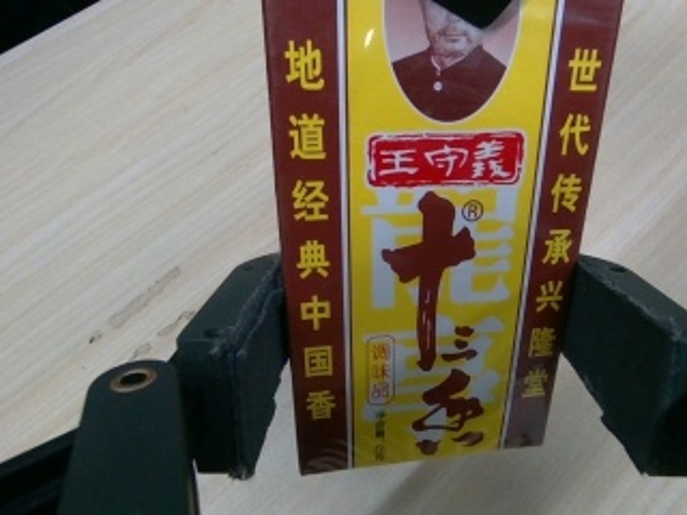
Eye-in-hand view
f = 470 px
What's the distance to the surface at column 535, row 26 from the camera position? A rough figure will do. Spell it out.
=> Three inches.
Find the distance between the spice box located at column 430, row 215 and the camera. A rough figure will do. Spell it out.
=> Three inches.
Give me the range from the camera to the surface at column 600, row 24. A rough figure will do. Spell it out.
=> Three inches.
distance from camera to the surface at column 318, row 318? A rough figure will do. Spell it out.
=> Three inches.
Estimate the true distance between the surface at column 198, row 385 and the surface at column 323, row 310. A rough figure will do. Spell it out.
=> One inch.
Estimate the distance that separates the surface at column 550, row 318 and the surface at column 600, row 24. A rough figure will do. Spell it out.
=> Two inches.
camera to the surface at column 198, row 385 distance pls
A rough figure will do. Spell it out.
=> Three inches.
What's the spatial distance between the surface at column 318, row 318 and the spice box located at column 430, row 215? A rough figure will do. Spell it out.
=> One inch.
